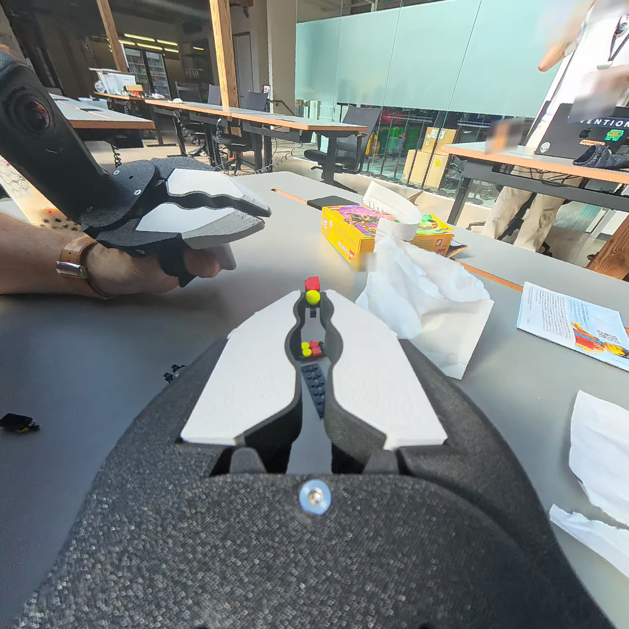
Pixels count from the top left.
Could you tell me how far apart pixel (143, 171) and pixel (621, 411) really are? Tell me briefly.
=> Somewhere around 418 millimetres.
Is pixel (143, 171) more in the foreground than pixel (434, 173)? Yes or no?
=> Yes
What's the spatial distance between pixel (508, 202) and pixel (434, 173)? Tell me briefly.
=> approx 2262 millimetres
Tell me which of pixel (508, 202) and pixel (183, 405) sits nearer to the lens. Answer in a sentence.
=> Pixel (183, 405) is closest.
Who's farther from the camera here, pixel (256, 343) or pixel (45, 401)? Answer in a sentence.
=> That would be pixel (45, 401).
